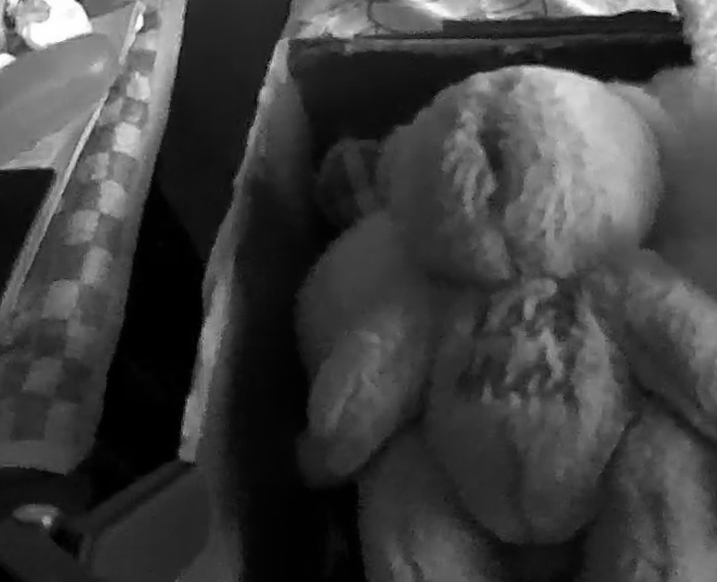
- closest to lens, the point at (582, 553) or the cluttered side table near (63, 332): point at (582, 553)
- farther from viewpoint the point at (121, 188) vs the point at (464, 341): point at (121, 188)
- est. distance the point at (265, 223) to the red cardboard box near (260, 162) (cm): 1.6
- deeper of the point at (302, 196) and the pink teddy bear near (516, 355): point at (302, 196)
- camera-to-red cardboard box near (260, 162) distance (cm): 21.3
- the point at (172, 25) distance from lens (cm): 51.4
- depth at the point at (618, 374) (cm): 15.8
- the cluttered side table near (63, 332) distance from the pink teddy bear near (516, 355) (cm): 27.8
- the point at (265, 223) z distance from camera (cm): 21.4
